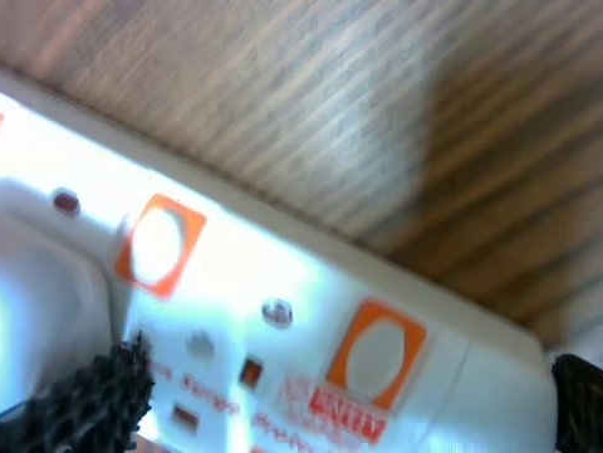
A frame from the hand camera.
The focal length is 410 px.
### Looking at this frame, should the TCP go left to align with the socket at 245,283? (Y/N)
Y

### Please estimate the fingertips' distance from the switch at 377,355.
13 mm

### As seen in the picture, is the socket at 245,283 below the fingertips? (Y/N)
N

